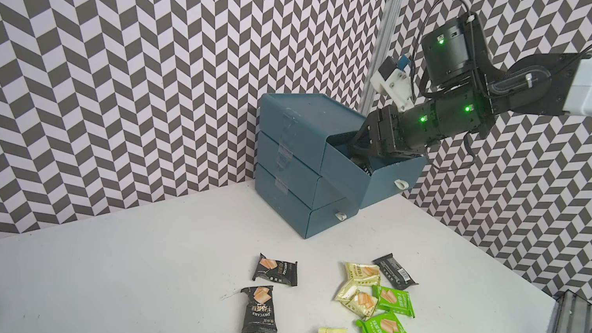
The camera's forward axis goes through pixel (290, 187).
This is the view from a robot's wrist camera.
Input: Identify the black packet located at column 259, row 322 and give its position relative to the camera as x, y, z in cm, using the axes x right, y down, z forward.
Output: (-7.8, 17.0, 40.1)
